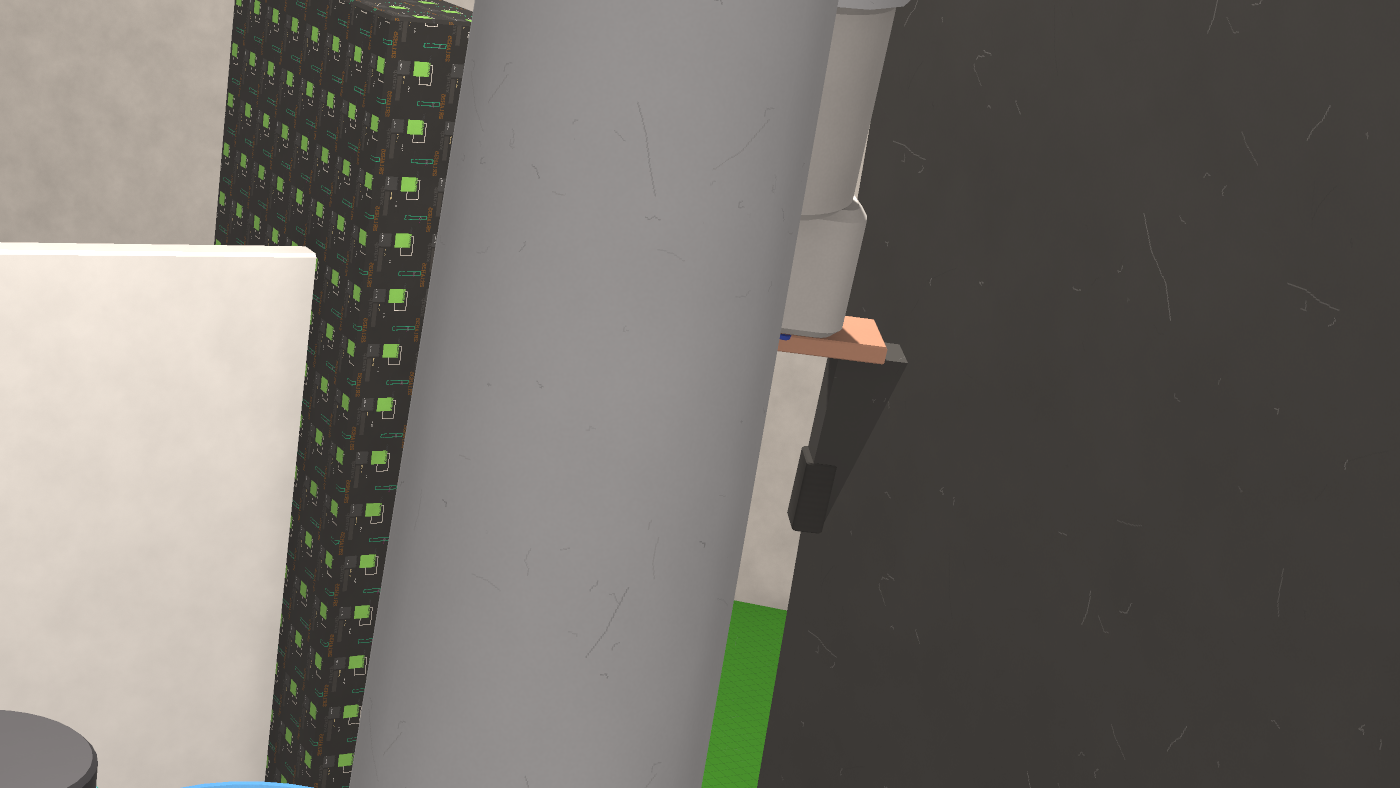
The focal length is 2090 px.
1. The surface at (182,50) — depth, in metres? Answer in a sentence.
The camera is 3.64 m from the surface at (182,50).
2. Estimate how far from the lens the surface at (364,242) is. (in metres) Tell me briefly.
About 2.21 m from the camera.
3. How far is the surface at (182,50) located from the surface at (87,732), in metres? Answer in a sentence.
My estimate is 1.63 m.
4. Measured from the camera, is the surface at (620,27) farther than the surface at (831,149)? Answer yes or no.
No.
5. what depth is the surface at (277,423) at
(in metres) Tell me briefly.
Roughly 2.36 m from the viewpoint.
